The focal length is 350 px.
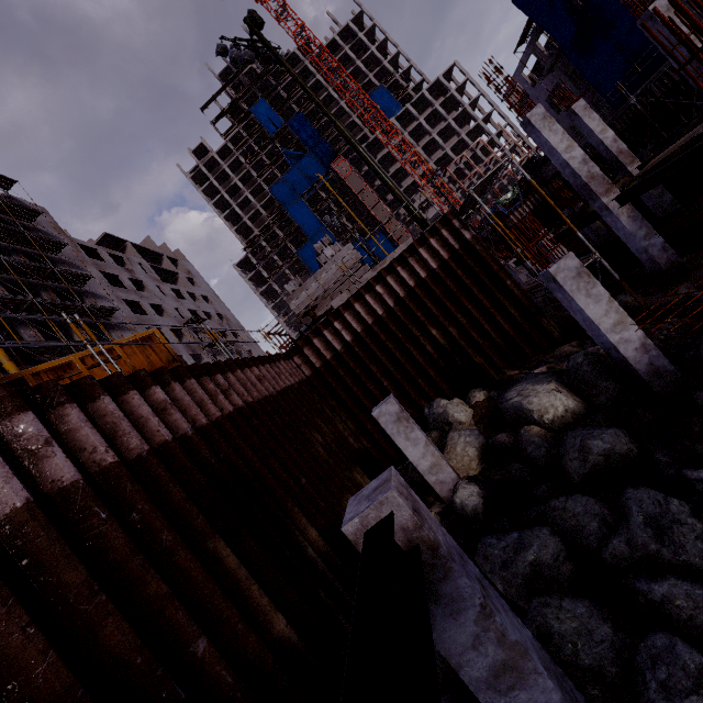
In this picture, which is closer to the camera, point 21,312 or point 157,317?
point 21,312

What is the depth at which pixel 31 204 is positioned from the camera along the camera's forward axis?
36.0 metres

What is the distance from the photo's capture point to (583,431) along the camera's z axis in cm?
704

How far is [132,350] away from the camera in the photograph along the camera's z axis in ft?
25.9

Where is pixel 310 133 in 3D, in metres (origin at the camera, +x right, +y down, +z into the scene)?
(-8.76, -46.37, 74.75)

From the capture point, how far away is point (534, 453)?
7.88m

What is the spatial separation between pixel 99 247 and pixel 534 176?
5191cm

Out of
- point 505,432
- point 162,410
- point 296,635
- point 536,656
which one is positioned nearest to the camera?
point 536,656

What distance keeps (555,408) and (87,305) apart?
34.3m

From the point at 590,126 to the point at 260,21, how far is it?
15276 mm

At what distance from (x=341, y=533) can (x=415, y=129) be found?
270 feet

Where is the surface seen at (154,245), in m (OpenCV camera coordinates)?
(-32.34, -17.39, 57.66)

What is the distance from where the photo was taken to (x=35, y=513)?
3027mm

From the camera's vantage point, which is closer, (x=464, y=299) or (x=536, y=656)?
(x=536, y=656)

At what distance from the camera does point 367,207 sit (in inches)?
2712

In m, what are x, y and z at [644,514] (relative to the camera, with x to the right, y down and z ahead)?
(4.19, 2.34, 5.04)

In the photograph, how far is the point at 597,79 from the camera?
3012 centimetres

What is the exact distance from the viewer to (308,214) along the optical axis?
7138 cm

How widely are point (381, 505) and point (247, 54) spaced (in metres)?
17.9

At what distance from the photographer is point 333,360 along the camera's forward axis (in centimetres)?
1295

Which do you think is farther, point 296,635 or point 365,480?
point 365,480

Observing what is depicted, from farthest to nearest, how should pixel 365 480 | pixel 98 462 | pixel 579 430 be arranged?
1. pixel 365 480
2. pixel 579 430
3. pixel 98 462

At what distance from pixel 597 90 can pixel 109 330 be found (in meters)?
48.6
